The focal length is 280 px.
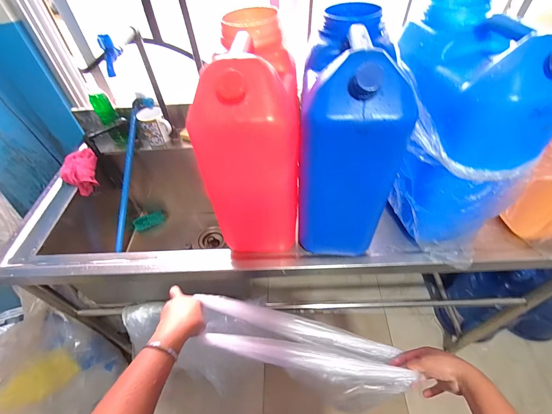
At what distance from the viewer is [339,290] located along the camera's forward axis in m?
1.491

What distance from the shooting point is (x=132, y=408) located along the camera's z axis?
0.327 m

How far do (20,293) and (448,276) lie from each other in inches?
67.96

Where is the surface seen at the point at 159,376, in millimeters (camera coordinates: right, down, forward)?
(-157, 230, 370)

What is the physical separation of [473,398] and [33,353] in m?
1.046

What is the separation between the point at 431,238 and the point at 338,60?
0.422 meters

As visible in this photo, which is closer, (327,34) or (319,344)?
(327,34)

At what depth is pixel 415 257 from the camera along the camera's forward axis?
0.653m

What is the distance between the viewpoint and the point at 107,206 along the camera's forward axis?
1.063m

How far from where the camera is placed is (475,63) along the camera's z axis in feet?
1.671

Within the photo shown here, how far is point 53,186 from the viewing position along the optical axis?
862mm

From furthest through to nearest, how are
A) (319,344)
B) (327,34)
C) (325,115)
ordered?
1. (319,344)
2. (327,34)
3. (325,115)

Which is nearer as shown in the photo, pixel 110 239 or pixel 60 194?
pixel 60 194

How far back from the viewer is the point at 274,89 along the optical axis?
40.5cm

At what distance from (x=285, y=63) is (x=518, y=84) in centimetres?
35.3

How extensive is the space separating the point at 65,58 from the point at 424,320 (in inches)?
74.33

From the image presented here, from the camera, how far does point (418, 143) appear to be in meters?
0.527

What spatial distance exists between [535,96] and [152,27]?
665 mm

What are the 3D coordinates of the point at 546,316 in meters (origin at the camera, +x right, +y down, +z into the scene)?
(1.111, 0.453, 1.182)

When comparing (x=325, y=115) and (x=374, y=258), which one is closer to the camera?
(x=325, y=115)

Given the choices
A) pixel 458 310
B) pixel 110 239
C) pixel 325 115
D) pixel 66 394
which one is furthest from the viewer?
pixel 458 310

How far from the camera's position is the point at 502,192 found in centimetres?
51.5

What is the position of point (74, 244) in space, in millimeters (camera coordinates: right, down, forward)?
(-648, 120, 874)
